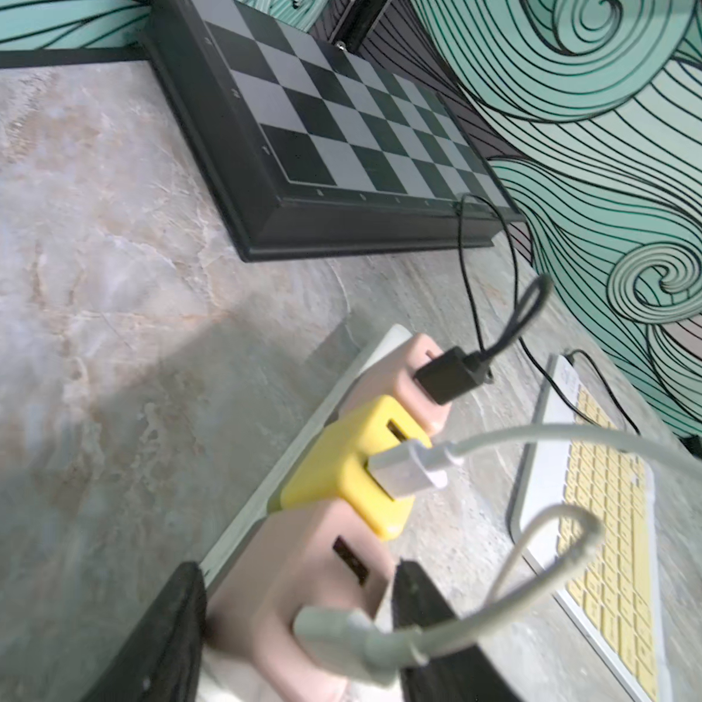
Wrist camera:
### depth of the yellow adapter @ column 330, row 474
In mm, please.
Around 119 millimetres.

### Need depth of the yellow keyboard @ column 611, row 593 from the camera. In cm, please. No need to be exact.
The yellow keyboard @ column 611, row 593 sits about 27 centimetres away.

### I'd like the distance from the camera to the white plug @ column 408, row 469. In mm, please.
I'd say 114 millimetres.

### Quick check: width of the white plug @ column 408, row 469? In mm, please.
Best guess: 15 millimetres.

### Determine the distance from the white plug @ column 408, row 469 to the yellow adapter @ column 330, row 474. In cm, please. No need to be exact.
Around 2 centimetres.

